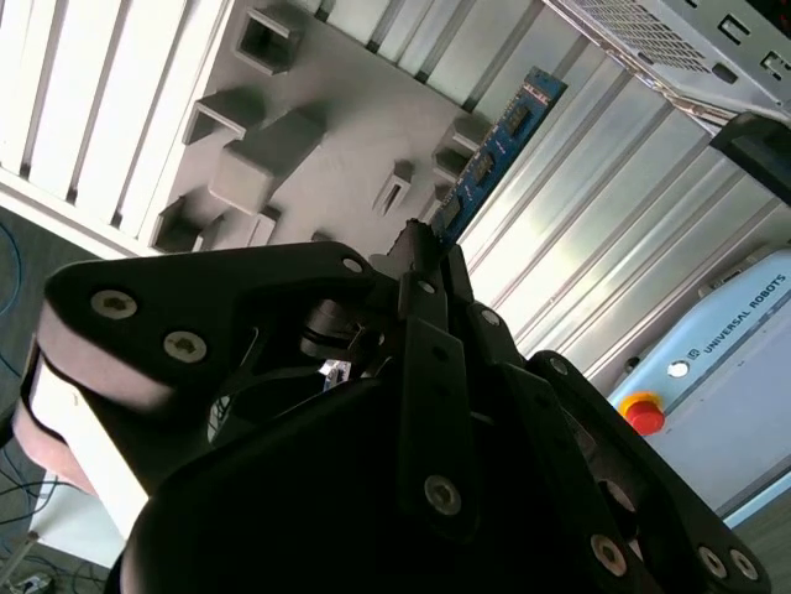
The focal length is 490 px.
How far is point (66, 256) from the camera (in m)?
1.372
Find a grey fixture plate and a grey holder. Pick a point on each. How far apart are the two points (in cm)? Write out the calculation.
Grey fixture plate: pixel (383, 118), depth ≈ 35.5 cm
Grey holder: pixel (235, 110), depth ≈ 33.7 cm
Gap in the image plane ≈ 10.2 cm
Depth gap = 35.5 - 33.7 = 1.8 cm
Straight-line distance = √(gap in the image plane² + depth gap²) = √(10.2² + 1.8²) = 10.4 cm
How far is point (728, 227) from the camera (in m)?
0.381
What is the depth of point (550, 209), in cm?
38.5
